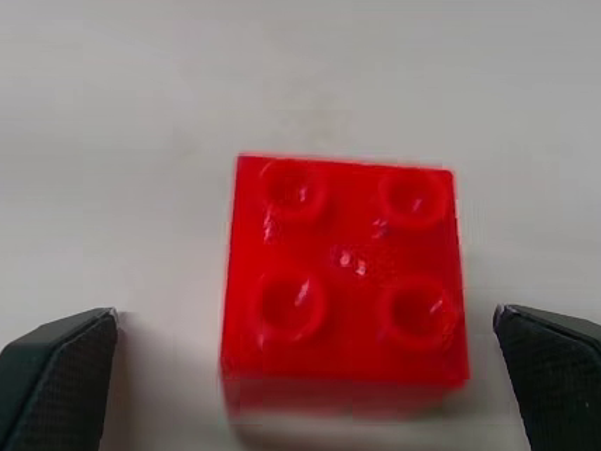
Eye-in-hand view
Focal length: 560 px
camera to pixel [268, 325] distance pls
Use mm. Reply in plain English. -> The depth is 74mm.
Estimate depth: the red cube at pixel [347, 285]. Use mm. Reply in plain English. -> The red cube at pixel [347, 285] sits about 78mm away.
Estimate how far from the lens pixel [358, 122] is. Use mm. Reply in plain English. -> Its depth is about 126mm.
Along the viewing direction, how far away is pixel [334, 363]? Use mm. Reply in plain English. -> 73mm or so.
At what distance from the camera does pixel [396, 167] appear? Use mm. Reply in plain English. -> Close to 85mm.
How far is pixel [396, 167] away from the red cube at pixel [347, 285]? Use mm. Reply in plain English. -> Around 20mm, point to point.
